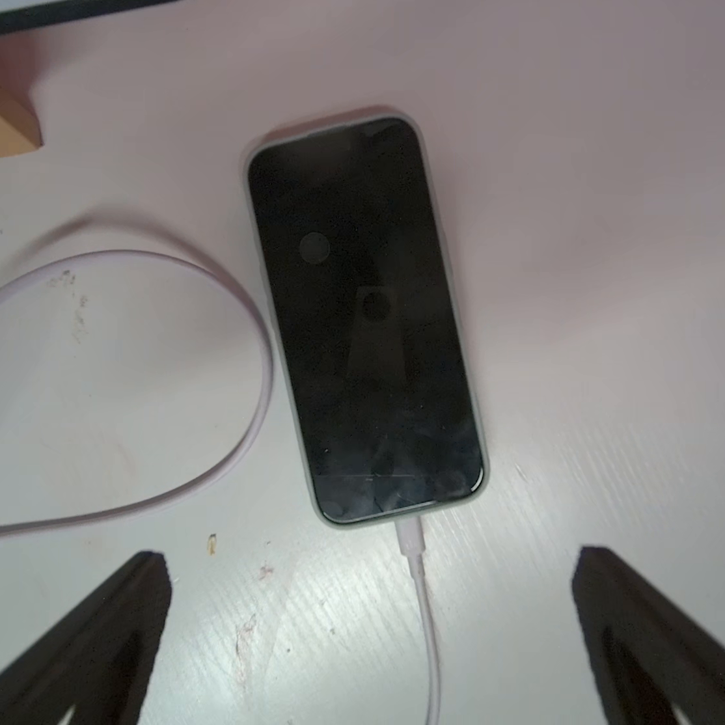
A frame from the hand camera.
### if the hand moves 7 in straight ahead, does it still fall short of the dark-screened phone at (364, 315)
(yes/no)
no

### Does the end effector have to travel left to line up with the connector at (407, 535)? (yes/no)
no

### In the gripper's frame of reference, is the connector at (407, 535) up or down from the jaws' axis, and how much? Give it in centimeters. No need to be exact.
down: 7 cm

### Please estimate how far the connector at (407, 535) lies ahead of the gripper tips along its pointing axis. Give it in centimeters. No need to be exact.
~7 cm

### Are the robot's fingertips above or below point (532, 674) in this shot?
above

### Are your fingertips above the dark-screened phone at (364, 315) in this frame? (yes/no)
no

